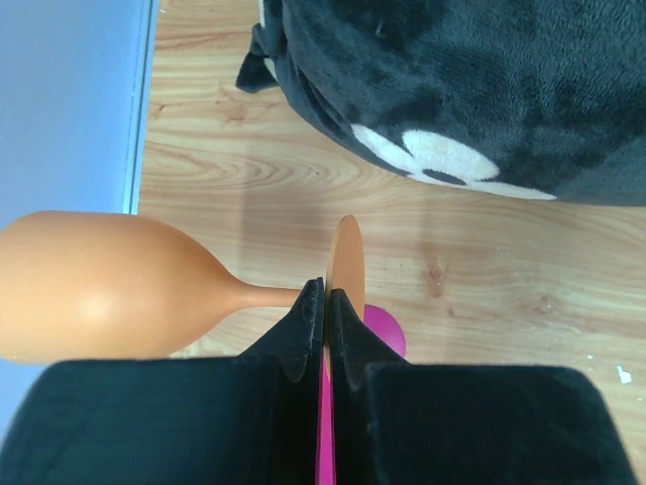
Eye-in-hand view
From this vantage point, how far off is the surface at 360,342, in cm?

9.1 centimetres

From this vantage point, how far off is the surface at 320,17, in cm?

17.7 centimetres

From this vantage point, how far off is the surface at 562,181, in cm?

19.5 centimetres

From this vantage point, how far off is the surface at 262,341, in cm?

9.1 centimetres

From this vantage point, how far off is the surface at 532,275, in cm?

33.6 centimetres

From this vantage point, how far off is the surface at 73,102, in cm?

40.0 centimetres

